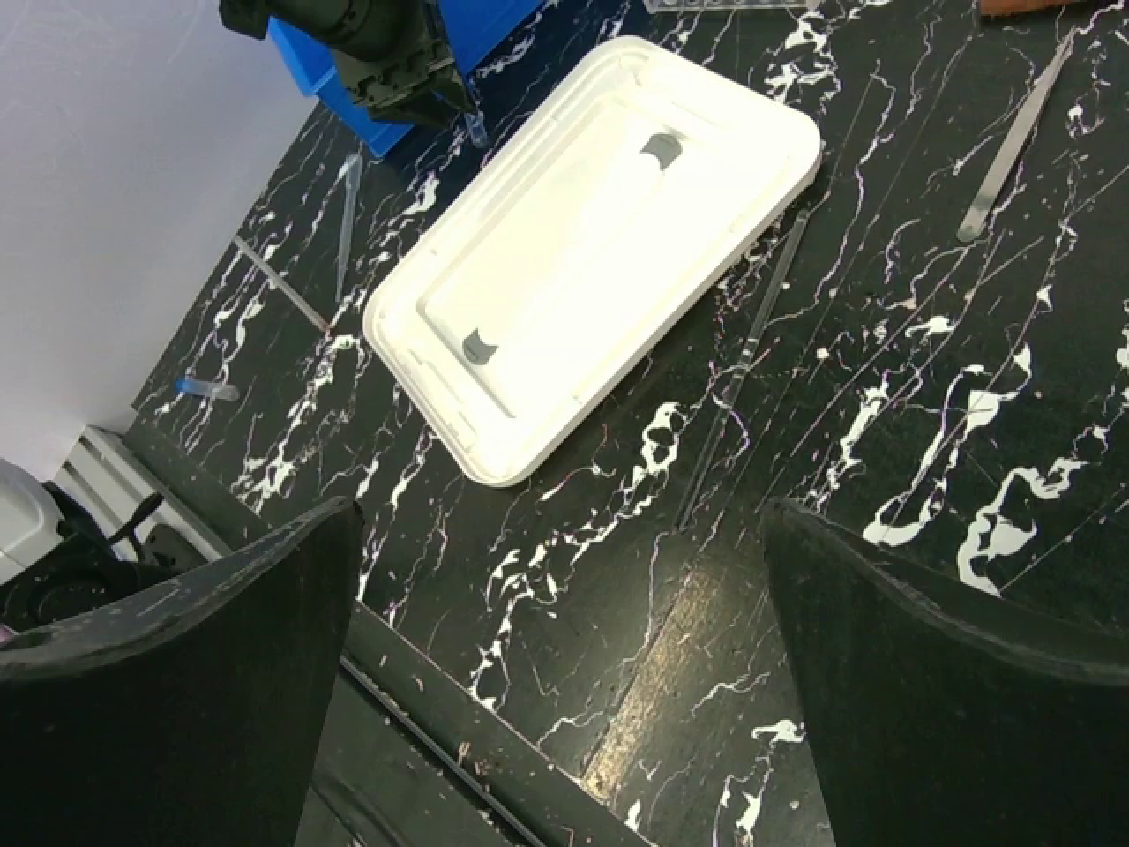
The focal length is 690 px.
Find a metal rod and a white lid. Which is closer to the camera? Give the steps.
Metal rod: at (279, 283), depth ≈ 62.5 cm
White lid: at (583, 242), depth ≈ 46.7 cm
Comparison: 46.7 < 62.5
Answer: white lid
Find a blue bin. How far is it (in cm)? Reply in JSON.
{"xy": [480, 30], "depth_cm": 57.7}
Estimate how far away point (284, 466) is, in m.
0.539
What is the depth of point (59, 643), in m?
0.075
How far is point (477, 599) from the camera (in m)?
0.415
